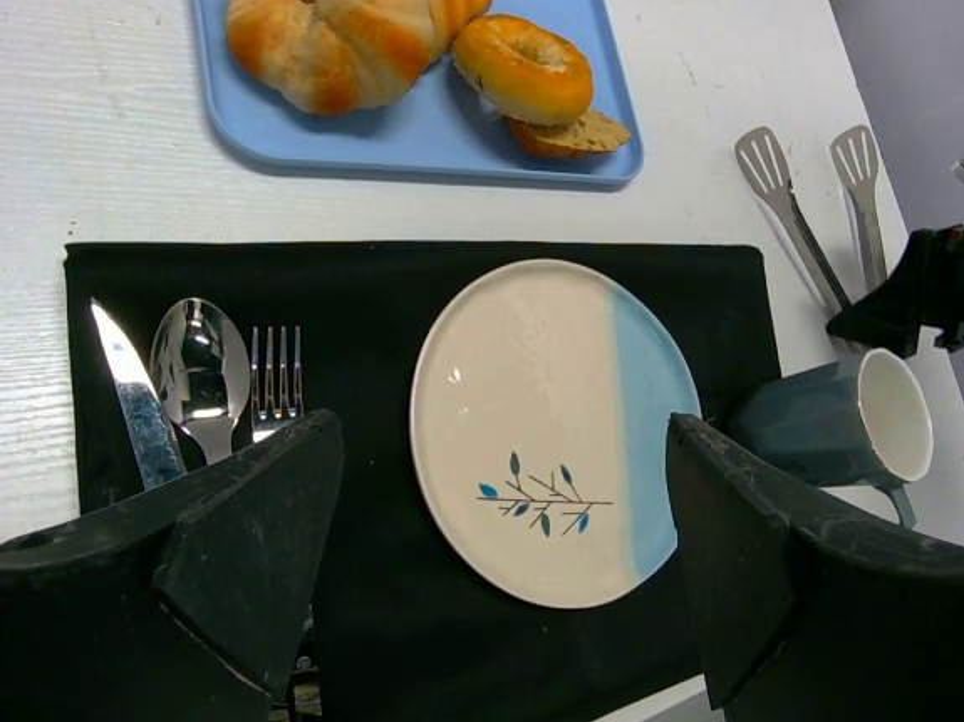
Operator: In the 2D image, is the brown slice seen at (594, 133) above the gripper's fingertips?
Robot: Yes.
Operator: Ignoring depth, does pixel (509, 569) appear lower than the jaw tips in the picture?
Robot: Yes.
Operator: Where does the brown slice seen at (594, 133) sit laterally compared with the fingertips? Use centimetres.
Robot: Estimate: 5.2 cm to the right.
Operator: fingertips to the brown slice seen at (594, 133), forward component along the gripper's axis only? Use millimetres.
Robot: About 329 mm along the axis.
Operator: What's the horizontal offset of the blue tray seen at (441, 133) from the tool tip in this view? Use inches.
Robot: Just about 2.0 in to the left.
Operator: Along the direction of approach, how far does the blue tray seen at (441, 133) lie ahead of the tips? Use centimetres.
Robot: About 29.7 cm along the axis.
